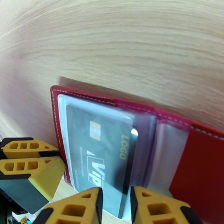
Q: to reach the open red card holder at <220, 166> do the jaws go right? Answer yes or no.
A: yes
